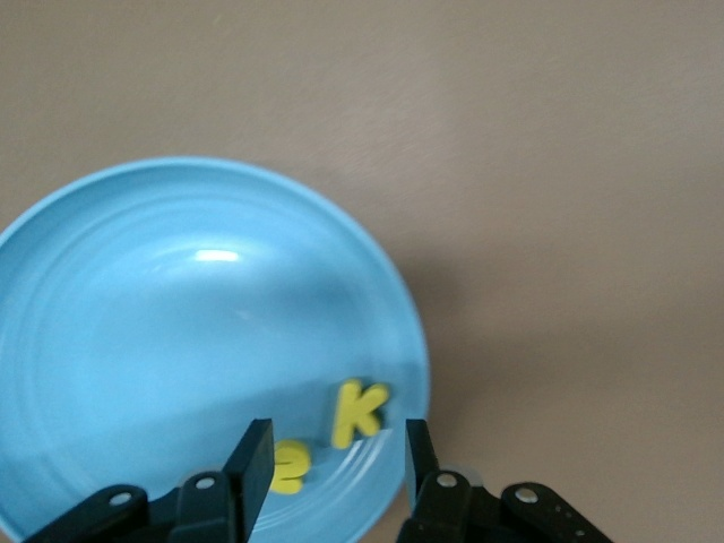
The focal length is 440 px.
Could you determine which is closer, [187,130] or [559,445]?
[187,130]

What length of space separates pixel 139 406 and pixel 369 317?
0.115 m

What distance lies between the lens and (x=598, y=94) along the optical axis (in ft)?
0.699

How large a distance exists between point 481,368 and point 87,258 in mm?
192

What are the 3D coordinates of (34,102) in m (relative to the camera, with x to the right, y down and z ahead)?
(-0.144, -0.076, 0.189)

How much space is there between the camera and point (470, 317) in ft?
0.720

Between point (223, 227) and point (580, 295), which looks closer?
point (223, 227)

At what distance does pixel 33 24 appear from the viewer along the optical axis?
0.610 ft

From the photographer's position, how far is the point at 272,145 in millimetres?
201

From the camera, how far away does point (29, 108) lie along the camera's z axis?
189 millimetres

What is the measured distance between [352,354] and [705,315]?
190 millimetres

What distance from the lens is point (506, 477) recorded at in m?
0.231

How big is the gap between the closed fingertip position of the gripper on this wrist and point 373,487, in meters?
0.057

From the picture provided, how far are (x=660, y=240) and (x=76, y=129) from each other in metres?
0.286

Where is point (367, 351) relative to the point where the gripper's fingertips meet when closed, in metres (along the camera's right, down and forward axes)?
(0.011, -0.027, 0.043)

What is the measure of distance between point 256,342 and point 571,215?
167mm

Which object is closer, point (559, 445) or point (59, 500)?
point (59, 500)

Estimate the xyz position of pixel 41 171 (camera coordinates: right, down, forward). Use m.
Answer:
(-0.144, -0.047, 0.193)

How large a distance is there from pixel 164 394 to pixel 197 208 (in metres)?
0.088

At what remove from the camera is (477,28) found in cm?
20.4

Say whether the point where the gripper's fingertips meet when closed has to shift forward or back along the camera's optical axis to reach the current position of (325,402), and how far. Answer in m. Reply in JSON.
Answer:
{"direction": "forward", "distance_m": 0.048}

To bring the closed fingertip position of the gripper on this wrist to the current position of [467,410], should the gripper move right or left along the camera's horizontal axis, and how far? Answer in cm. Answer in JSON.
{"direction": "right", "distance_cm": 6.3}

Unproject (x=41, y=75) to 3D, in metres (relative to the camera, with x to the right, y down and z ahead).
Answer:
(-0.140, -0.087, 0.188)

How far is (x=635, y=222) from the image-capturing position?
0.729 feet

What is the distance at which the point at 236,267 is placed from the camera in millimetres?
202
